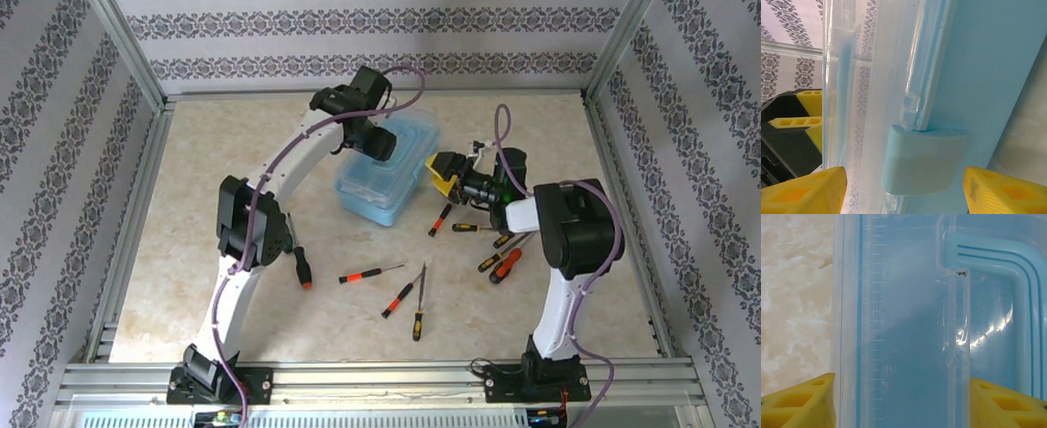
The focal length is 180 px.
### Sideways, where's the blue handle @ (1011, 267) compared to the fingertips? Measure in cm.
Right by 14.1 centimeters

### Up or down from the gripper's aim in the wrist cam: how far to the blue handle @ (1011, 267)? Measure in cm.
Up by 3.7 centimeters

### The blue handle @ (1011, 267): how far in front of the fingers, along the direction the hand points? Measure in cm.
16.5 centimeters

